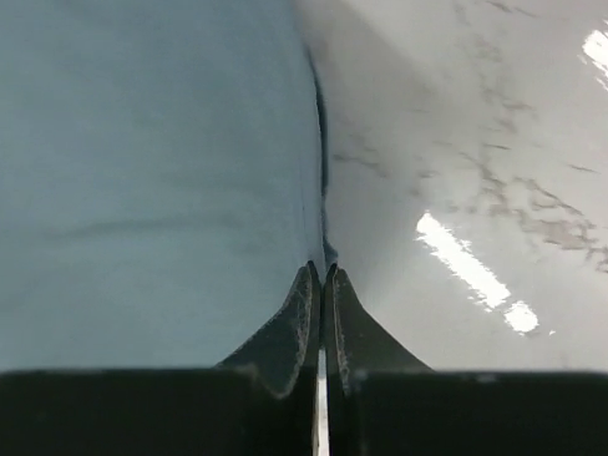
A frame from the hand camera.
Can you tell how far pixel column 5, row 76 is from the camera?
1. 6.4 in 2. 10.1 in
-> 2
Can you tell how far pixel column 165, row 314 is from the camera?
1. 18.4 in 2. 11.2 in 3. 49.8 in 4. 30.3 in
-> 2
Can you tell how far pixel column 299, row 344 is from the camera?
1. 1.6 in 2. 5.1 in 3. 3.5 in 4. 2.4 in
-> 3
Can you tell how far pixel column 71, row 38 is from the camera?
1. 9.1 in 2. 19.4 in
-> 1
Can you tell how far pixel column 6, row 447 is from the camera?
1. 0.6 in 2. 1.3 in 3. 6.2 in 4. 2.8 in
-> 2
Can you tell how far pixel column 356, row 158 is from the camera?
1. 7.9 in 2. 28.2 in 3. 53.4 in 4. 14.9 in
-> 1
